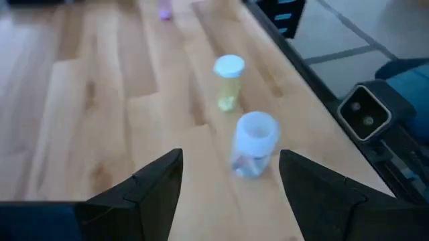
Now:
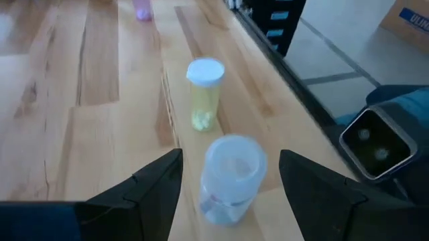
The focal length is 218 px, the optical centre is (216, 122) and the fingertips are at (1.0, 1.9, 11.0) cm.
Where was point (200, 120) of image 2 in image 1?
[225, 103]
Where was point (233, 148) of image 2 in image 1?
[255, 120]
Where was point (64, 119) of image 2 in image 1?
[120, 108]
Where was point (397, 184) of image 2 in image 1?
[383, 143]
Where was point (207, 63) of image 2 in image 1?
[230, 59]
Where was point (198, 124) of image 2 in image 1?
[224, 106]
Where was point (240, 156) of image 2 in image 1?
[261, 126]
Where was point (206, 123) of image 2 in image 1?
[230, 105]
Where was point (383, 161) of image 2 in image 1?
[370, 126]
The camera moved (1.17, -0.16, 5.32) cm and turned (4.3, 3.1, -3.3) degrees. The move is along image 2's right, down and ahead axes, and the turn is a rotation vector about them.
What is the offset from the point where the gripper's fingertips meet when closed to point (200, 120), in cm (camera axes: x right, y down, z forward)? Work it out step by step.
In image 1: (225, 103)
Lens distortion: small
Without the rotation = (225, 103) rotated by (-4.3, -3.1, 3.3) degrees = (214, 120)
Parallax in x = 214 - 200 = 14 px
Pixels from centre = 214 - 216 = -2 px
Depth = (focal length · move right - pixels from centre · move ahead) / parallax = (218 · 1.17 - (-2) · 5.32) / 14 = (255.06 - (-10.64)) / 14 = 265.7 / 14 = 19.0 cm
Right of the camera = (x - centre x) · depth / focal length = (200 - 216) · 19.0 / 218 = -1.4 cm
Down from the camera = (y - centre y) · depth / focal length = (120 - 122) · 19.0 / 218 = -0.2 cm
Offset = (right, down, depth) - fingertips = (-1.4, -0.2, 19.0) - (1.0, 1.9, 11.0) = (-2.4, -2.1, 8.0) cm
Between the fingers? no
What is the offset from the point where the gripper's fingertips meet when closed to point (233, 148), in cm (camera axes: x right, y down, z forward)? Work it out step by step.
In image 1: (255, 120)
Lens distortion: small
Without the rotation = (255, 120) rotated by (-4.3, -3.1, 3.3) degrees = (243, 138)
Parallax in x = 243 - 233 = 10 px
Pixels from centre = 243 - 216 = 27 px
Depth = (focal length · move right - pixels from centre · move ahead) / parallax = (218 · 1.17 - 27 · 5.32) / 10 = (255.06 - 143.64) / 10 = 111.42 / 10 = 11.1 cm
Right of the camera = (x - centre x) · depth / focal length = (233 - 216) · 11.1 / 218 = 0.9 cm
Down from the camera = (y - centre y) · depth / focal length = (148 - 122) · 11.1 / 218 = 1.3 cm
Offset = (right, down, depth) - fingertips = (0.9, 1.3, 11.1) - (1.0, 1.9, 11.0) = (-0.1, -0.6, 0.1) cm
Between the fingers? yes
